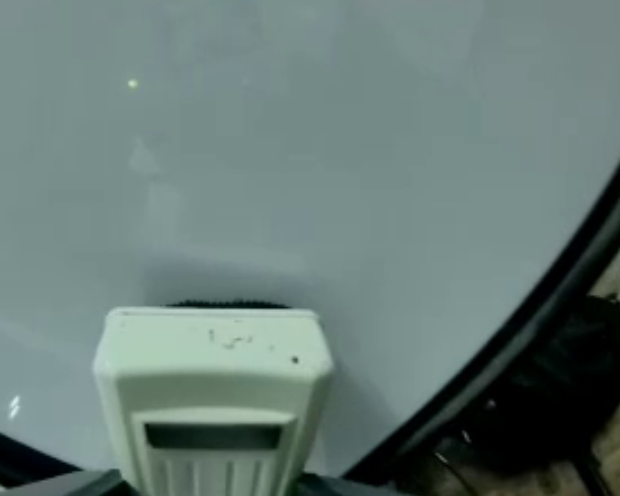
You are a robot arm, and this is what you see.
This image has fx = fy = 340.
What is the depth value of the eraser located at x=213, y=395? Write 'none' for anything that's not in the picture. Its depth is about 0.063 m.
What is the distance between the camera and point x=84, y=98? Approximately 0.068 m.
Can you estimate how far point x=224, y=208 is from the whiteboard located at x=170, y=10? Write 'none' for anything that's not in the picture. ~0.047 m
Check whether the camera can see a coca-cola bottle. Nope.
